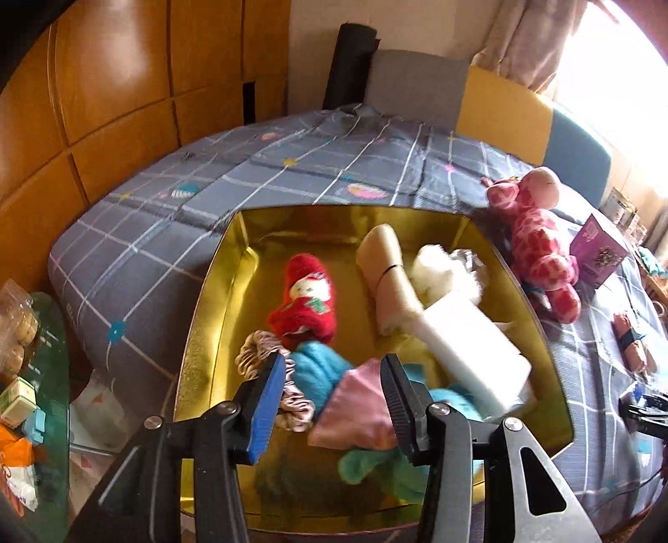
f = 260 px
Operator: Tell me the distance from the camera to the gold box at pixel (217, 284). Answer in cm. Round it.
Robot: 21 cm.
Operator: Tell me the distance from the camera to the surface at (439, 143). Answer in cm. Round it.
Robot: 60 cm.
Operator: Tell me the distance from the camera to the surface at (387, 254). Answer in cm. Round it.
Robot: 22 cm.
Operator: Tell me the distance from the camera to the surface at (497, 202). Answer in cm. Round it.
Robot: 26 cm.
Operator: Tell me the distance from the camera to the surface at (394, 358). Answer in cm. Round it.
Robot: 10 cm.
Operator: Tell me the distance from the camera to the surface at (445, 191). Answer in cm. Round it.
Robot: 42 cm.
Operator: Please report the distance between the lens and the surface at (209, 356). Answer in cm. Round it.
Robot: 18 cm.
